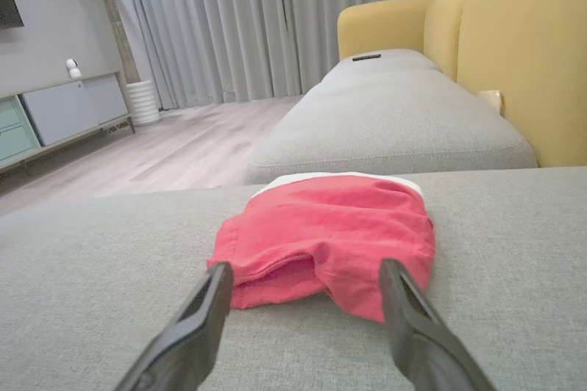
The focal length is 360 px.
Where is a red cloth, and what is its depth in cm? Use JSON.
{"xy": [321, 227], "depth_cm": 26.1}
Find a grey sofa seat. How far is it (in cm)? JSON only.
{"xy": [386, 120], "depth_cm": 74.6}
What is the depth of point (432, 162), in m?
0.641
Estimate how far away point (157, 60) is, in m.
3.892
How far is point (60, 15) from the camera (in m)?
2.795
